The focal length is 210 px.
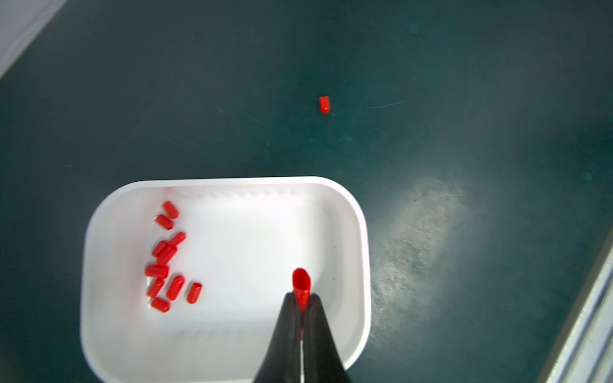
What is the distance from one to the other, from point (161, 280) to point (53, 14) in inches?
12.81

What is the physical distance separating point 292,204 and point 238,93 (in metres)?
0.142

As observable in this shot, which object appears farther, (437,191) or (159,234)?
(437,191)

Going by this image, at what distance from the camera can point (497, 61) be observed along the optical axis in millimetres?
280

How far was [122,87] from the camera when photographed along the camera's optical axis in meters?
0.254

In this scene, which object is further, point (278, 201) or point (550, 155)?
point (550, 155)

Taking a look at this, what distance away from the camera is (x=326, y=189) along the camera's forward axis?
202 millimetres

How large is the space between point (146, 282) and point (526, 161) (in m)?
0.477

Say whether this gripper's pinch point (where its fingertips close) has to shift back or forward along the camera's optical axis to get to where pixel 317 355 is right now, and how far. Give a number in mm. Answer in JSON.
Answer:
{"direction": "back", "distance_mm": 33}

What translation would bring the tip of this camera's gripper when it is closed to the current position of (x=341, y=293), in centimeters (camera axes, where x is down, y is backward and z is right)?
(6.4, -15.1, 4.3)

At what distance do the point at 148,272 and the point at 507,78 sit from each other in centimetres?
48.9

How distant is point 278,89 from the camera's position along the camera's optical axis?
26.4 centimetres

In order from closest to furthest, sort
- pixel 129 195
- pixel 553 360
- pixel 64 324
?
pixel 129 195, pixel 64 324, pixel 553 360

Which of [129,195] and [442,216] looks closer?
[129,195]

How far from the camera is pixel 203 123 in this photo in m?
0.256

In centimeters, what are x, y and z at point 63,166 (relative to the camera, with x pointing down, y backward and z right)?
(-2.2, -24.5, -27.6)

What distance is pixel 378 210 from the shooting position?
25.9cm

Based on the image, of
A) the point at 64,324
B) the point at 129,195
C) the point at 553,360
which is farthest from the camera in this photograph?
the point at 553,360

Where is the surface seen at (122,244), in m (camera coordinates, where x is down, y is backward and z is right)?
(0.055, -0.215, -0.182)

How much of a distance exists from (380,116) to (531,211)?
0.220 meters

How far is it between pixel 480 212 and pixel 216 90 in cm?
35.2

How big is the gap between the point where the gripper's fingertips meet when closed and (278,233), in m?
0.156

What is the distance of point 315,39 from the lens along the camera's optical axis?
10.67 inches

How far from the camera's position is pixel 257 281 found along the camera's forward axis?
24.3cm

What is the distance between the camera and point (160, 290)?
239mm

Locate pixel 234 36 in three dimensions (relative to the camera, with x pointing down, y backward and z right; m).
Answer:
(-0.175, -0.266, -0.086)

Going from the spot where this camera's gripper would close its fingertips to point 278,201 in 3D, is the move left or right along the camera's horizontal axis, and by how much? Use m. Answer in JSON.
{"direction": "left", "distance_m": 0.030}
